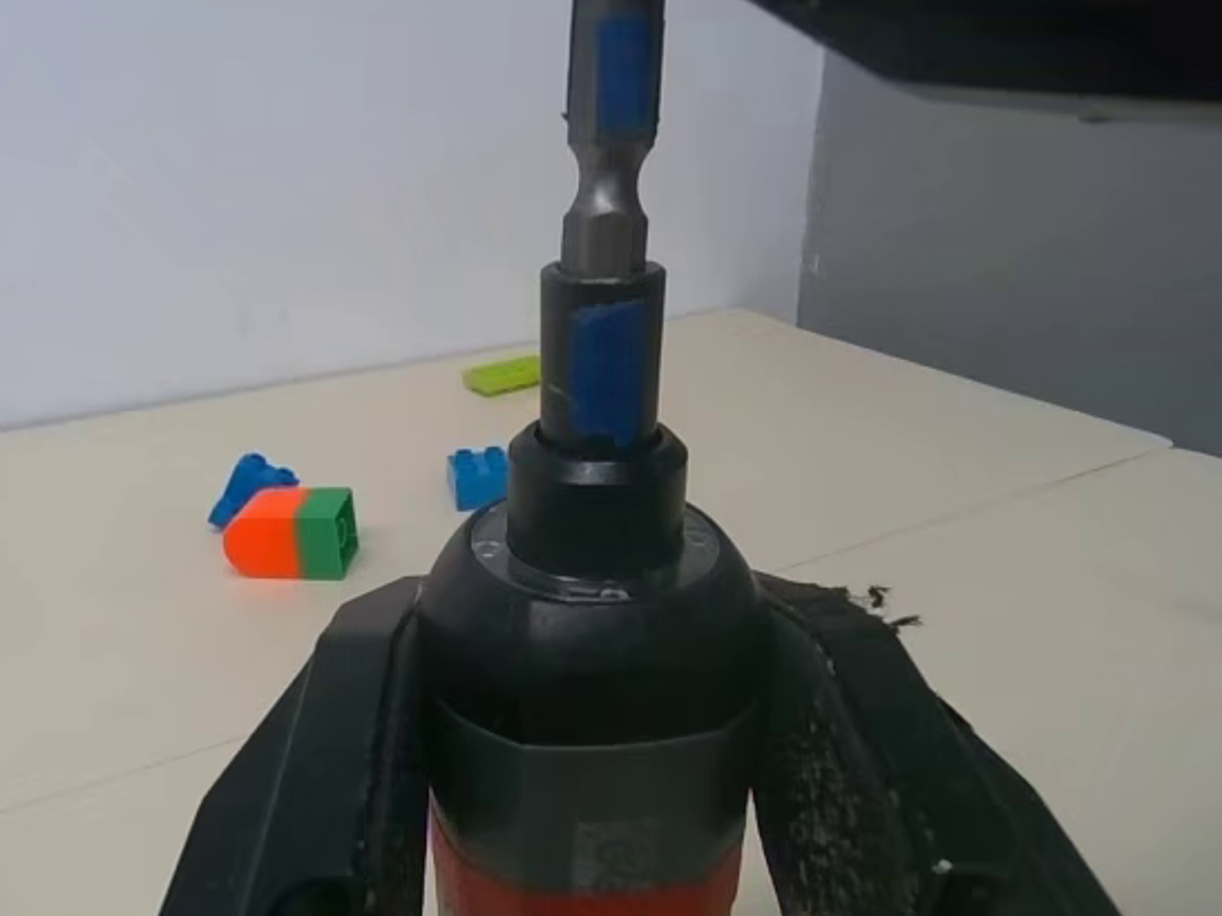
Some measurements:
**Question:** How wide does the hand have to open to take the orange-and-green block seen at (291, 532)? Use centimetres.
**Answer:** approximately 5.6 centimetres

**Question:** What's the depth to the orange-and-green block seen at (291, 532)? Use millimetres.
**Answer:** approximately 369 millimetres

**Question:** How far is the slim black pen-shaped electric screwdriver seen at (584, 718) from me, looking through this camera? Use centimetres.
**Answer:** approximately 7.3 centimetres

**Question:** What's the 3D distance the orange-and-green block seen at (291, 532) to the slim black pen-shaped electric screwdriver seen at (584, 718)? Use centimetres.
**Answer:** approximately 31.2 centimetres

